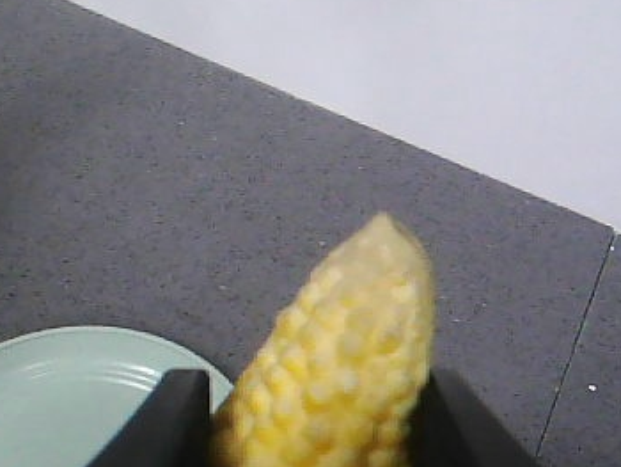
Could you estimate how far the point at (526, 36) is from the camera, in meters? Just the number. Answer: 0.611
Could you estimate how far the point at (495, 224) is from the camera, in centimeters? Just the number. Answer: 65.9
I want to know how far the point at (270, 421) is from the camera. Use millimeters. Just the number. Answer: 102
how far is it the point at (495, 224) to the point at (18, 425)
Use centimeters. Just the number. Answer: 36.5
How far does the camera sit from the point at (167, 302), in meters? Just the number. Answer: 0.564
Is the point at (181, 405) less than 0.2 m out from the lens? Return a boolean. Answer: True
